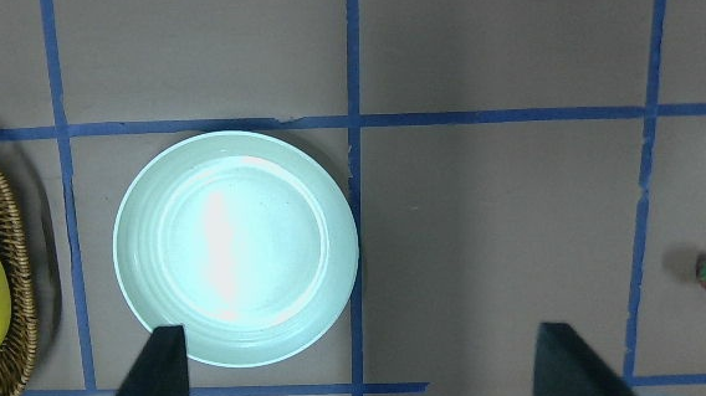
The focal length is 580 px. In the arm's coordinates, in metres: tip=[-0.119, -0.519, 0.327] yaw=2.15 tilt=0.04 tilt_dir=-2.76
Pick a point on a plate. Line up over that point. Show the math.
Plate: at (235, 238)
Going straight down, the gripper lands at: (338, 184)
Error right in the image ~ -0.086 m
Error up in the image ~ -0.047 m
Image right, in the arm's axes = (cos(yaw), sin(yaw)) = (cos(2.15), sin(2.15)) = (-0.547, 0.837)
Image up, in the arm's axes = (-sin(yaw), cos(yaw)) = (-0.837, -0.547)
Move = error right * image right + error up * image up = -0.086 * (-0.547, 0.837) + (-0.047) * (-0.837, -0.547) = (0.086, -0.046) m
New position = tip + move = (-0.119, -0.519) + (0.086, -0.046) = (-0.033, -0.565) m
Distance to move = sqrt(0.086**2 + (-0.046)**2) = 0.098 m
Lined up before moving (within 0.02 m)? 0.098 >= 0.02, so no
